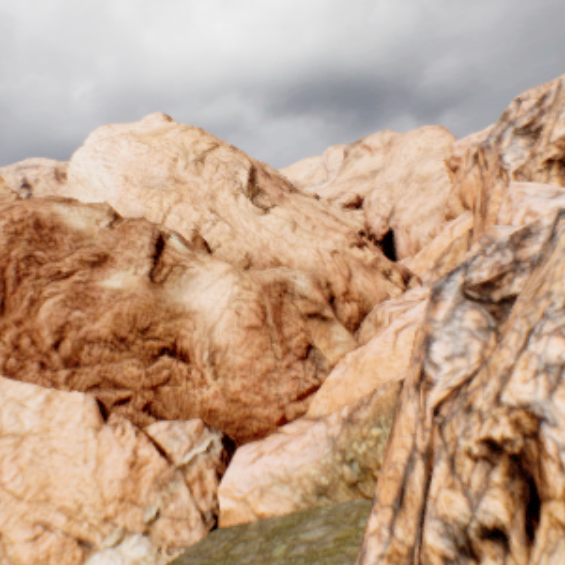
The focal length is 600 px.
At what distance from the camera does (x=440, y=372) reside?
1302 cm

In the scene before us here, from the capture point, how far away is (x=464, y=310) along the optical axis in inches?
529

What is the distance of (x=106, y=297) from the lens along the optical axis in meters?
25.0

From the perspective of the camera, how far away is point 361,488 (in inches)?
824

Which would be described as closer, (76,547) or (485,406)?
(485,406)

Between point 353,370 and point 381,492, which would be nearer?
point 381,492

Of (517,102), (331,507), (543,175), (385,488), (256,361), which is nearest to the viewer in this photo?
(385,488)

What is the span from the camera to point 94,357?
24.3 meters

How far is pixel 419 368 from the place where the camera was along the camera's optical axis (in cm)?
1331

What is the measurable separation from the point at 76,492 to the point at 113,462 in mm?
1513

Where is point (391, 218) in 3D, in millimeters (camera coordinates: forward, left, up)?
(68882, -12357, 7620)

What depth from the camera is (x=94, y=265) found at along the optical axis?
25.6m

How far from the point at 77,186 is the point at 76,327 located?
1487 cm

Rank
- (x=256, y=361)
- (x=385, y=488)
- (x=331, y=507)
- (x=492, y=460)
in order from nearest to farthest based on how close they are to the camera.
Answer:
(x=492, y=460)
(x=385, y=488)
(x=331, y=507)
(x=256, y=361)

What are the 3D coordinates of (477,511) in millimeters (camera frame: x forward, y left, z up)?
(10386, -3077, -3534)

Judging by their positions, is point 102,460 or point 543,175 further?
point 543,175

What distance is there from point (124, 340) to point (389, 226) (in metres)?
49.7

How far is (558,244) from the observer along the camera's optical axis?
432 inches

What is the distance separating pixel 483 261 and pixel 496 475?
523cm

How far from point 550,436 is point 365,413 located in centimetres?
1200

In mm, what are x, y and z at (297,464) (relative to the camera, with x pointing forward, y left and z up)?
(22280, -473, -6164)

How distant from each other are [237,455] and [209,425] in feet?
5.27

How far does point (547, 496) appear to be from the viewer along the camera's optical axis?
9.20 metres
